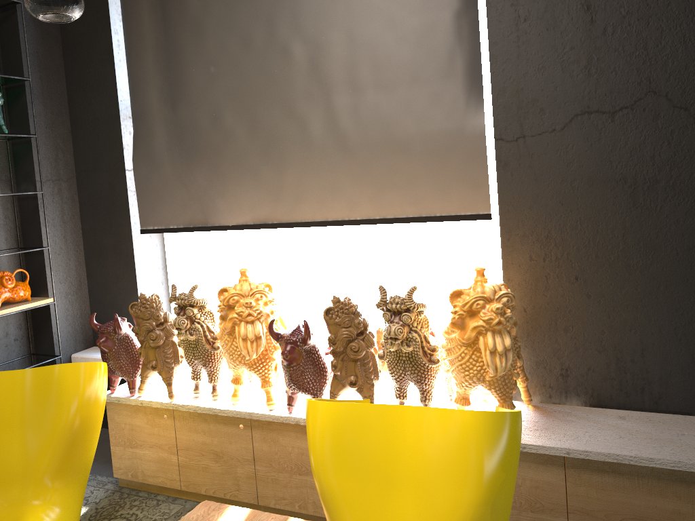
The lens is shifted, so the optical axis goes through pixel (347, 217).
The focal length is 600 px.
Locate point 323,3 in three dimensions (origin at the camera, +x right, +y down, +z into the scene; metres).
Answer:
(-0.12, -1.10, 3.09)

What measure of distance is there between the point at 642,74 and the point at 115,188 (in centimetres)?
302

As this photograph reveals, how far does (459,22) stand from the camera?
281 cm

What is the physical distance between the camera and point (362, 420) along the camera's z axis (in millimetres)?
1766

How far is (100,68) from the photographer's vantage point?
12.3 ft

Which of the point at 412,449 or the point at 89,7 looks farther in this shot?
the point at 89,7

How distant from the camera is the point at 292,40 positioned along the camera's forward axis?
3180mm

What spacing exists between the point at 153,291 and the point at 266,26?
186 centimetres

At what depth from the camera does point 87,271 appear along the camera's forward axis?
3.97 metres

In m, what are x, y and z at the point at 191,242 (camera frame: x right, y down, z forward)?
(-1.28, 0.21, 4.94)

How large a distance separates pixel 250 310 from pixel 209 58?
61.6 inches

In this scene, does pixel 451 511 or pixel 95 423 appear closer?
pixel 451 511

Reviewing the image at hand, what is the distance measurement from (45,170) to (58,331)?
99 cm

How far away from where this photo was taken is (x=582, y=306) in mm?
2480

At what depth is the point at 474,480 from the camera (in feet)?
5.24

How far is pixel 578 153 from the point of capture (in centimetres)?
243

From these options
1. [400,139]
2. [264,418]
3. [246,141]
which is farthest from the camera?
[246,141]

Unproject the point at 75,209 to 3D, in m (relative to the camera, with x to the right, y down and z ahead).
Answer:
(-1.78, -0.05, 3.92)

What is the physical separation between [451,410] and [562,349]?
106cm

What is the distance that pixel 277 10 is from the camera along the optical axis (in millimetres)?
3200

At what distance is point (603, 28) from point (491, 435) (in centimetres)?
164

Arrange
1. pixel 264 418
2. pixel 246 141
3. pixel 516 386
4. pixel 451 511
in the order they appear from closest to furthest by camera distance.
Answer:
pixel 451 511, pixel 516 386, pixel 264 418, pixel 246 141

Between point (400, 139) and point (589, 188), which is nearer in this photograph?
point (589, 188)
